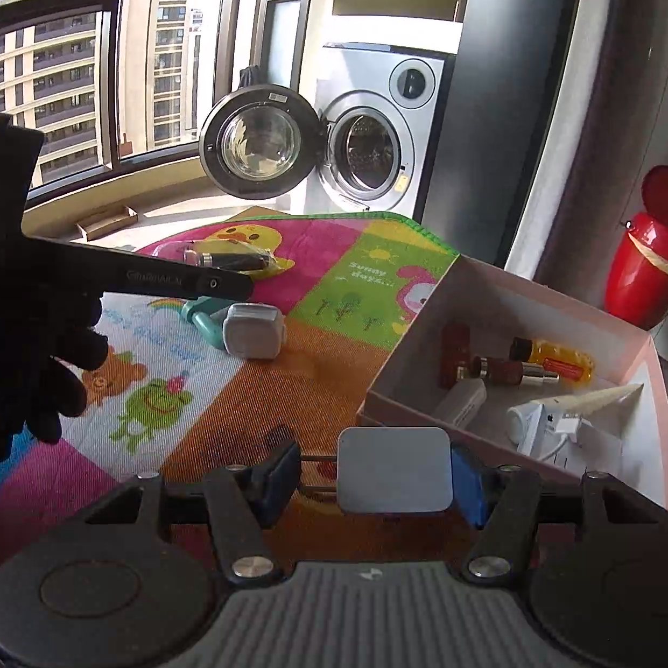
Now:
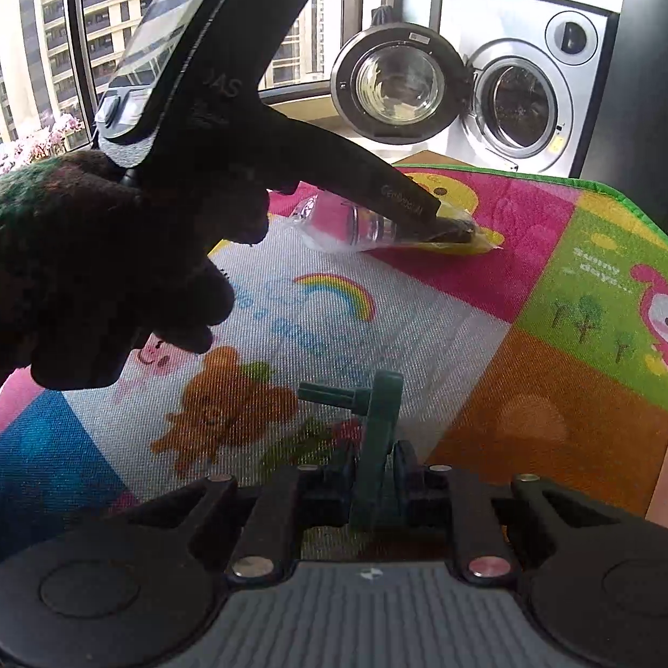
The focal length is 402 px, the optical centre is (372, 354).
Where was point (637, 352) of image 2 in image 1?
[385, 322]
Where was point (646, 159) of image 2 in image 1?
[481, 184]
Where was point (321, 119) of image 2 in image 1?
[193, 179]
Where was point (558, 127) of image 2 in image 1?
[402, 167]
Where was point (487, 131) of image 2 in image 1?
[340, 178]
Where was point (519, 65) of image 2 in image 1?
[367, 114]
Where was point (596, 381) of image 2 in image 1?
[344, 342]
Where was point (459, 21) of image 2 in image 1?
[316, 77]
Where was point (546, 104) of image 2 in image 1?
[392, 147]
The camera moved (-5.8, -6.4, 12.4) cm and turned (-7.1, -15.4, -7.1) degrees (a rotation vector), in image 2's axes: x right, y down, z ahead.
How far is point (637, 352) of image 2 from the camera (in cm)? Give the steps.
Match in image 1: (385, 322)
Lens distortion: too large to triangulate
Estimated depth ~ 21.9 cm
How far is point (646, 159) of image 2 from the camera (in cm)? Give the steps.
Match in image 1: (481, 184)
Lens distortion: too large to triangulate
Estimated depth ~ 83.2 cm
